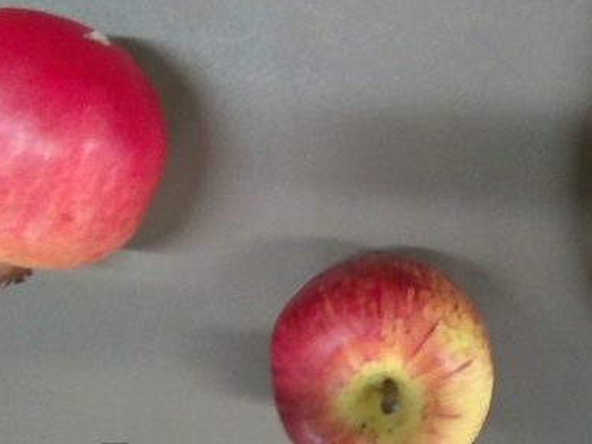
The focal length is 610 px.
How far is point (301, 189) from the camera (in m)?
0.229
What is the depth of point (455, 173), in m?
0.225
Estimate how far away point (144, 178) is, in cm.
18.4
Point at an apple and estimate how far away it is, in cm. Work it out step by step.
Location: (380, 345)
Edge pixels: (272, 384), (490, 353)
Apparent size = √((490 − 272)² + (384 − 353)²) = 220 px
Real size ≈ 6.7 cm
Distance from the camera = focal length × real size / apparent size = 610 × 6.7 / 220 = 18.6 cm
